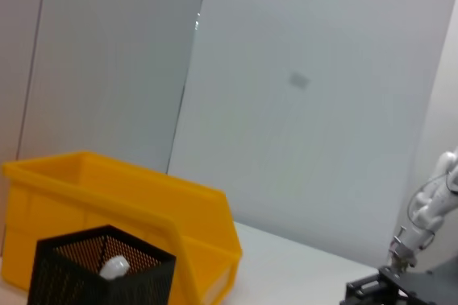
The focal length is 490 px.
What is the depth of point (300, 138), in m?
0.832
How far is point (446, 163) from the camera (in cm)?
200.9
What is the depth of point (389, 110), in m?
0.790
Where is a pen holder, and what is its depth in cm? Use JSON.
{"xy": [96, 286], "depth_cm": 30.4}
